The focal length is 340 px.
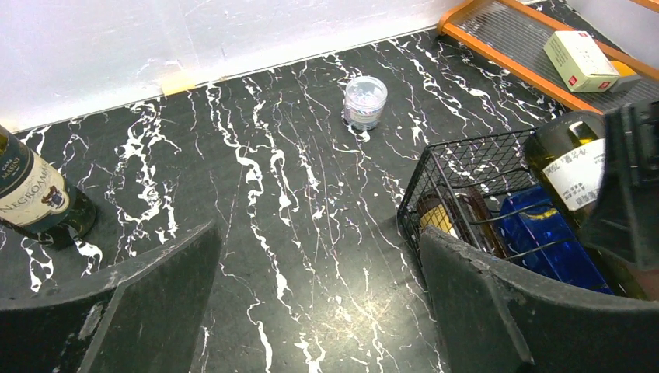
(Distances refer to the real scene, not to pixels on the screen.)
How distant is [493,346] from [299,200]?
1.213 ft

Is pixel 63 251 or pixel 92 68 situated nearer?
pixel 63 251

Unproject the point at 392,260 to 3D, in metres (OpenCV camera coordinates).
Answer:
(0.084, 0.086, 0.406)

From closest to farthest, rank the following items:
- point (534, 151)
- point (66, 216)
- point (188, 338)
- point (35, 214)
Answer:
1. point (188, 338)
2. point (534, 151)
3. point (35, 214)
4. point (66, 216)

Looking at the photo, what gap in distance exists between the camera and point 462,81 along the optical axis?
566mm

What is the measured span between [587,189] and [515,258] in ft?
0.34

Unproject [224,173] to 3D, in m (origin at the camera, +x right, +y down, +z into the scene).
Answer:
(-0.138, -0.022, 0.466)

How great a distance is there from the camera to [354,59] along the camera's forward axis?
0.59 meters

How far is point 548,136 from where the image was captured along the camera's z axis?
0.30m

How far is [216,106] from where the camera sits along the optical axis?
53.0cm

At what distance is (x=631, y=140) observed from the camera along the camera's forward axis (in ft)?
0.65

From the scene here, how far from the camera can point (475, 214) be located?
1.167 feet

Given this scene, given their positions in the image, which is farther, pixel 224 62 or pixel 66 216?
pixel 224 62

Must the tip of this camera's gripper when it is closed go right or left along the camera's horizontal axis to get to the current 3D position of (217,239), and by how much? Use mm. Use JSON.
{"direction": "left", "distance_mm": 44}

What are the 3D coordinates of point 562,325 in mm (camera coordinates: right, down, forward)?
(44, 25, 61)

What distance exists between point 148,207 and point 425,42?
1.778 ft

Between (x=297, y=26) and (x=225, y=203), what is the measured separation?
32.6 centimetres

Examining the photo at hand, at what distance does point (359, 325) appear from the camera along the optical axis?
1.210 feet

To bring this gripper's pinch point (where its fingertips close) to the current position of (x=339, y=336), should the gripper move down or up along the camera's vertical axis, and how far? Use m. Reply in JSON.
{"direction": "down", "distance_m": 0.141}

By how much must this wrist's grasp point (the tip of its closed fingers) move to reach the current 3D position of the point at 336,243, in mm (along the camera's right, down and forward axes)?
(19, 49, 267)

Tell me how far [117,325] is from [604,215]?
11.66 inches

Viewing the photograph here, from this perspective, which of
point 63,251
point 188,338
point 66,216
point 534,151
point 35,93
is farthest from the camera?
point 35,93

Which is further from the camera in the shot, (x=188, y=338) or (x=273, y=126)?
(x=273, y=126)

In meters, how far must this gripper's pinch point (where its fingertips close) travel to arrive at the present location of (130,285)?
0.08

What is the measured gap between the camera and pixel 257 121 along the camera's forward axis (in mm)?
515

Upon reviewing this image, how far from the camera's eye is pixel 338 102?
536 millimetres

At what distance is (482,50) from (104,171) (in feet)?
2.05
